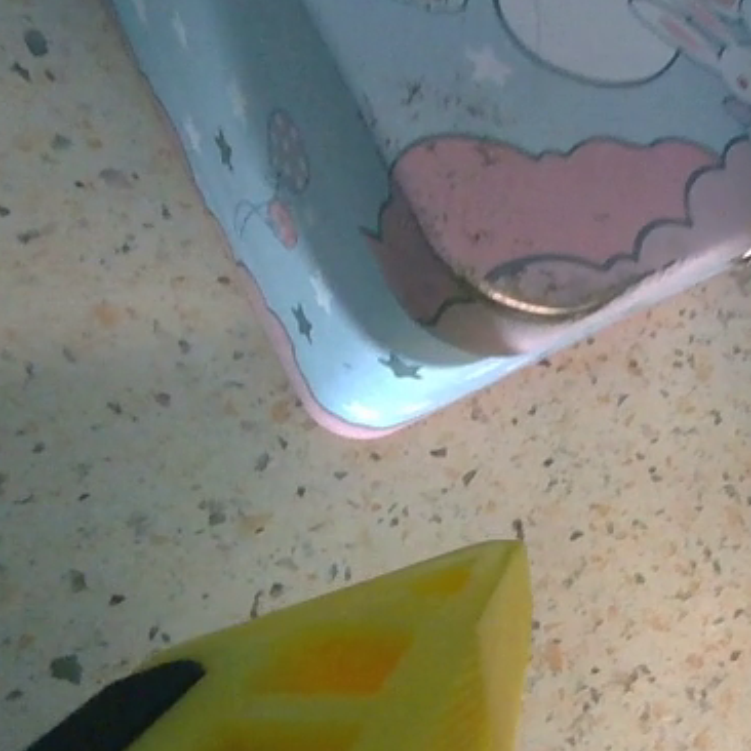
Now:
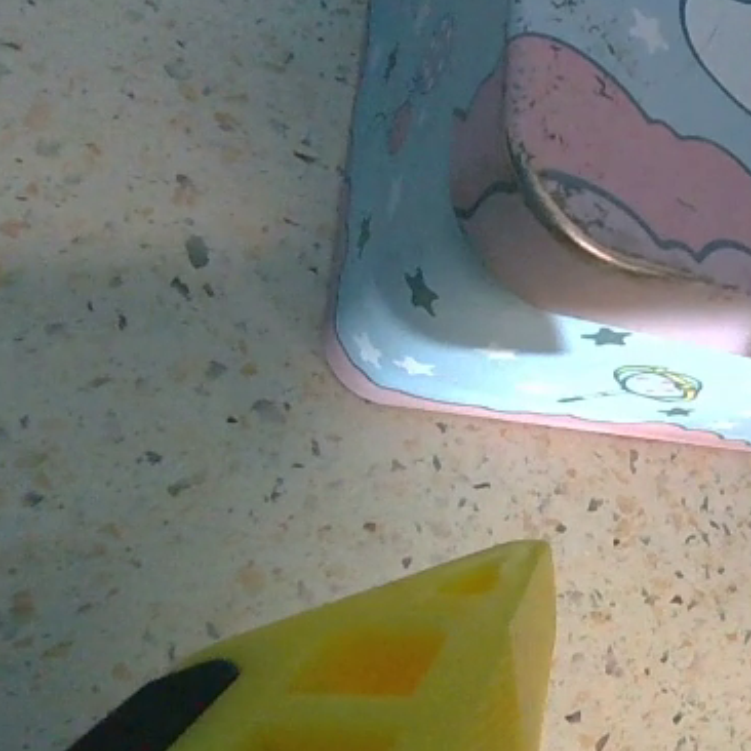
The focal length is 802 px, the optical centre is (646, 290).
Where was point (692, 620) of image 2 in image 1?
[561, 381]
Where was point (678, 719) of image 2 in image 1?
[548, 463]
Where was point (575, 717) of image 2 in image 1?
[440, 452]
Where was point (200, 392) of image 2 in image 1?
[46, 160]
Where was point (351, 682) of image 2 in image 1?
on the gripper
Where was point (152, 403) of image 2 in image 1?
out of view
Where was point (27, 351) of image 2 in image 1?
out of view
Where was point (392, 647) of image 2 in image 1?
on the gripper
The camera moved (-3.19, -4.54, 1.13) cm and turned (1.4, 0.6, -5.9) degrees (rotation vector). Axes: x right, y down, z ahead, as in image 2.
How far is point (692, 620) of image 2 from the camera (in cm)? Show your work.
In image 1: (561, 381)
Lens distortion: small
With the camera's turn undone = (561, 381) rotated by (-1.4, -0.6, 5.9) degrees = (542, 391)
Disparity in y = 391 − 620 = -229 px
Pixels from centre = 391 − 290 = 101 px
Depth = (focal length × move down − pixels from centre × move ahead) / disparity = (802 × (-4.54) − 101 × 1.13) / (-229) = (-3641.08 − 114.13) / (-229) = -3755.21 / (-229) = 16.4 cm
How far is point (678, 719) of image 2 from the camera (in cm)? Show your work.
In image 1: (548, 463)
Lens distortion: small
With the camera's turn undone = (548, 463) rotated by (-1.4, -0.6, 5.9) degrees = (521, 472)
Disparity in y = 472 − 719 = -247 px
Pixels from centre = 472 − 290 = 182 px
Depth = (focal length × move down − pixels from centre × move ahead) / disparity = (802 × (-4.54) − 182 × 1.13) / (-247) = (-3641.08 − 205.66) / (-247) = -3846.74 / (-247) = 15.6 cm
